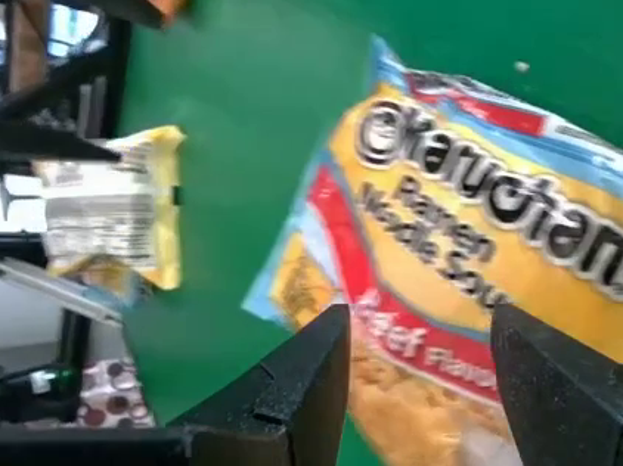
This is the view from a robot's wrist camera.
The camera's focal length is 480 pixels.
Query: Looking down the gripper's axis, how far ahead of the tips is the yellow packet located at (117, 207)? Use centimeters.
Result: Approx. 23.5 centimeters.
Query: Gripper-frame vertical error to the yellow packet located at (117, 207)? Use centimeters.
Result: Move 3.5 centimeters down.
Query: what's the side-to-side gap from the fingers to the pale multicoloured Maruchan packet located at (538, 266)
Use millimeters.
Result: Something like 29 millimeters right.
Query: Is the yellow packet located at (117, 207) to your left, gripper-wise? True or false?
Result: true
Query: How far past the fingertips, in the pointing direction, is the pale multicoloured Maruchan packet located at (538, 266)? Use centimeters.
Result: 2.0 centimeters along the approach axis.
